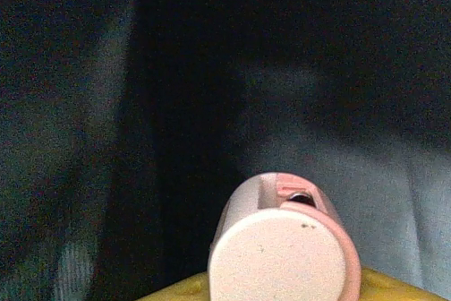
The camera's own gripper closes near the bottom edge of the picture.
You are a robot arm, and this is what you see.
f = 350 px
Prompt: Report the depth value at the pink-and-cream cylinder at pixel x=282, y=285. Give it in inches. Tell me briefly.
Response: Roughly 2.5 inches.

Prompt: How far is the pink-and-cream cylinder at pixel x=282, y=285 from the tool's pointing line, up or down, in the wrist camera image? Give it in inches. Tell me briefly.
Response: 0.9 inches up.

